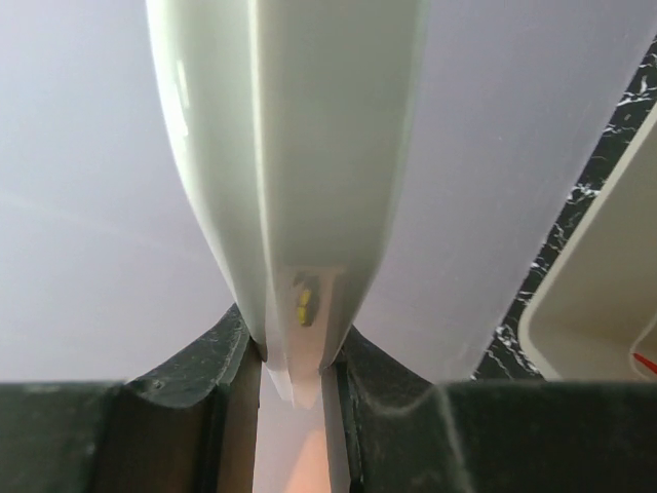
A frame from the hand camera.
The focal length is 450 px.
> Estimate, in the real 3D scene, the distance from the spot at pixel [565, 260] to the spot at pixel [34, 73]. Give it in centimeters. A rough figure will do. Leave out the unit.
60
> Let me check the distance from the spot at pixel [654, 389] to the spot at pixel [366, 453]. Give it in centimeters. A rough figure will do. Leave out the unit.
4
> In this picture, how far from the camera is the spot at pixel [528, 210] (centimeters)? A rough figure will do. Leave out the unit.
62
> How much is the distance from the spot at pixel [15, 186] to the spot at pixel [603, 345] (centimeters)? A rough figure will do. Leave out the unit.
67
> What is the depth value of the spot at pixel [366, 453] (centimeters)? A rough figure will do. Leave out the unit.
6
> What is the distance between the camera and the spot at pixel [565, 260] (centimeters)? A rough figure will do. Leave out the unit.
38
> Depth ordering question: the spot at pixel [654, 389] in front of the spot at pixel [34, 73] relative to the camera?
yep
